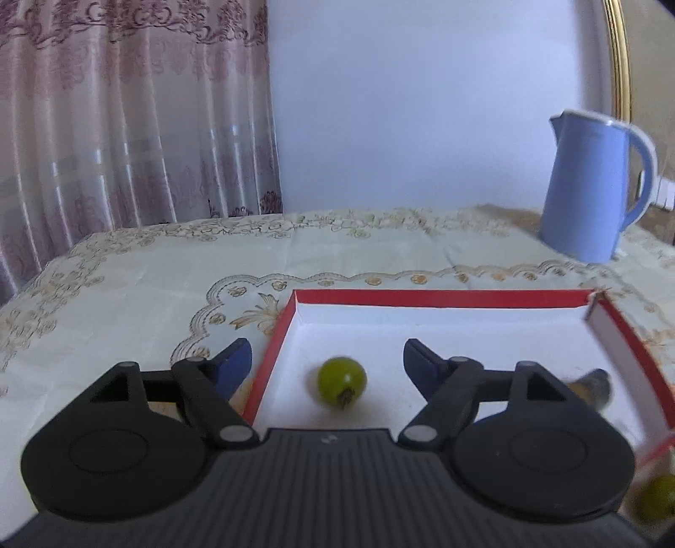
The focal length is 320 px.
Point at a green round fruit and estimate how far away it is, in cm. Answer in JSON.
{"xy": [343, 379], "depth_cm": 18.7}
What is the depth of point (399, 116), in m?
0.969
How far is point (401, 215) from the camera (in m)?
0.543
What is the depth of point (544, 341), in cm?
23.4
